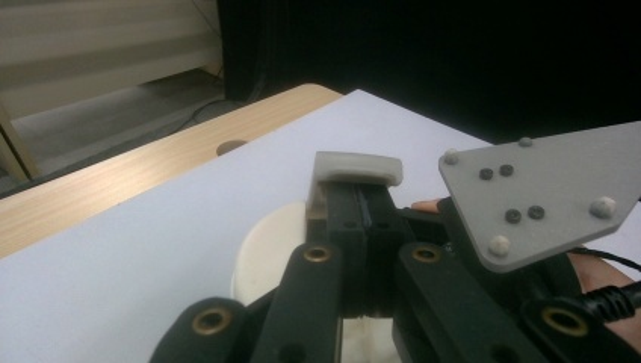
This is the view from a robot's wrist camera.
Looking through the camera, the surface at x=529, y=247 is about 79 millimetres away.
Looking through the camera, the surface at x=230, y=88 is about 1654 millimetres away.
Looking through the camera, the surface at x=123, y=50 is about 1292 millimetres away.
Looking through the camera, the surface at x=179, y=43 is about 1460 millimetres away.
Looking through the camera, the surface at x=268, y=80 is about 1438 millimetres away.
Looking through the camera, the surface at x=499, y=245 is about 79 millimetres away.
